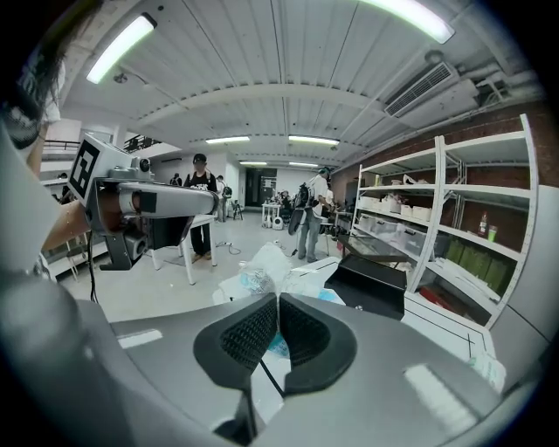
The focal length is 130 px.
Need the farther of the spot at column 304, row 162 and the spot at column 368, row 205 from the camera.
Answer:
The spot at column 304, row 162
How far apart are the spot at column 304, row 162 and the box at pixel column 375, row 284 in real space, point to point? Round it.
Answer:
~18 feet
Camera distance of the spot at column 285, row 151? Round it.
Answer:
~16 feet
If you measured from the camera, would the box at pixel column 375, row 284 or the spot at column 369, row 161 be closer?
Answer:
The box at pixel column 375, row 284
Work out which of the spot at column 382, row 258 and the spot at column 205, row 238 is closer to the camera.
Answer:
The spot at column 382, row 258
